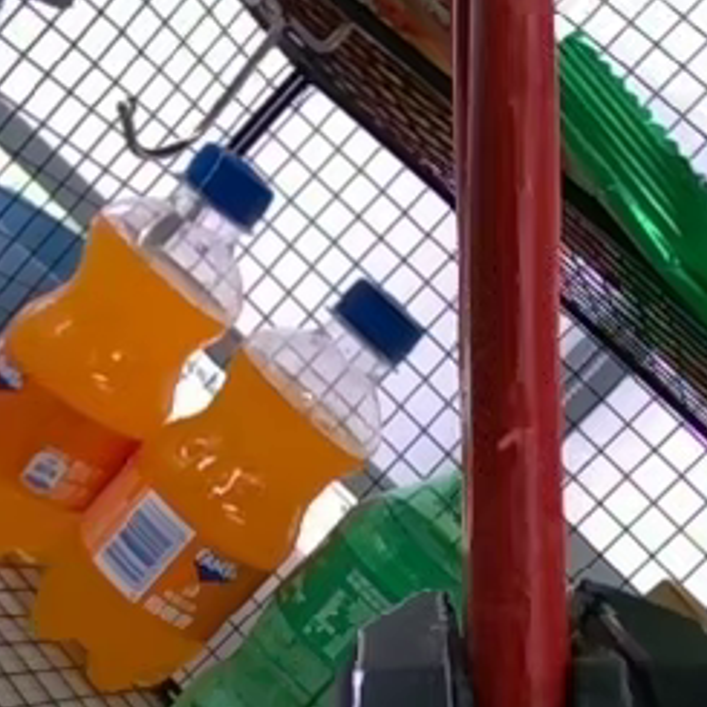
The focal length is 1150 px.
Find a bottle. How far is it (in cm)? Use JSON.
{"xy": [79, 379], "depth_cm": 36.1}
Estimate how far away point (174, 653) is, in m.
0.366
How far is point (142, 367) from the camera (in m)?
0.365
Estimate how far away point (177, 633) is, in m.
0.361
